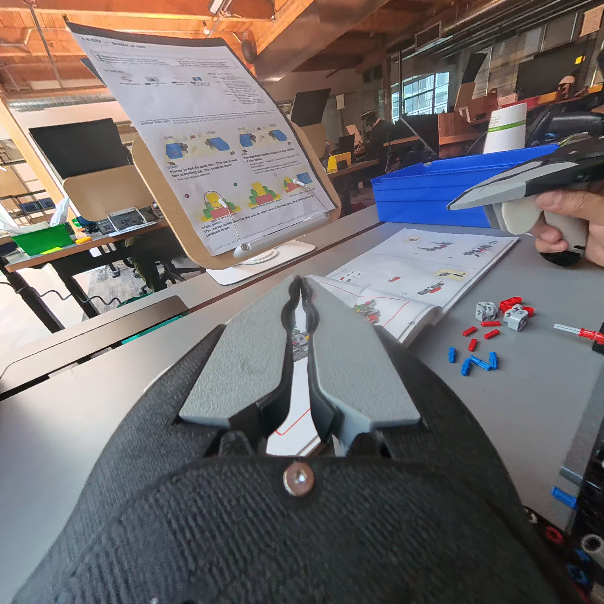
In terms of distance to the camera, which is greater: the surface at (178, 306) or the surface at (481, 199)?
The surface at (178, 306).
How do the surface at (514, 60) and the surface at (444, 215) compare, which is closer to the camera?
The surface at (444, 215).
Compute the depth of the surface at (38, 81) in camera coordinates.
455.3 cm.
